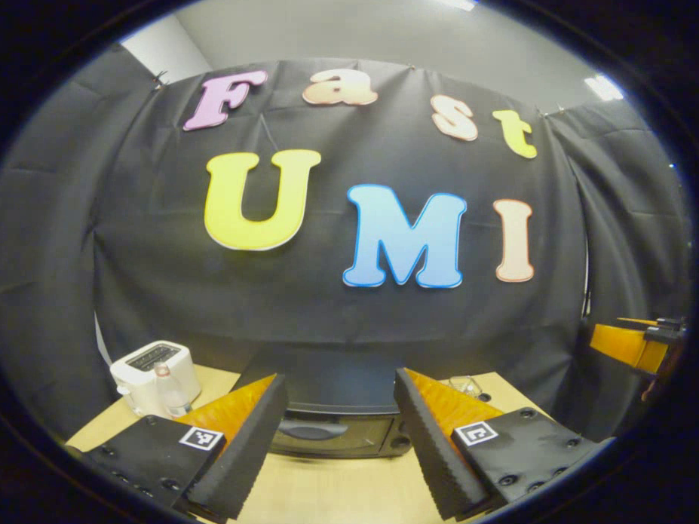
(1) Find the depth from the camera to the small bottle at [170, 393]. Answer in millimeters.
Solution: Somewhere near 315 mm.
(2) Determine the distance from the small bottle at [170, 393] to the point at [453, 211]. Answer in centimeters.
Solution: Somewhere around 92.8 cm.
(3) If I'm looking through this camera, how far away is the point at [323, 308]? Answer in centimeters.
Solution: 72.4 cm from the camera.
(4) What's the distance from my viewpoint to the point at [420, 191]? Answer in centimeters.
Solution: Somewhere near 71.4 cm.
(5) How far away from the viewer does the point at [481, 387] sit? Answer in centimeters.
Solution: Looks like 57.0 cm.
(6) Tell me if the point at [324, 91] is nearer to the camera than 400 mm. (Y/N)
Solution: N
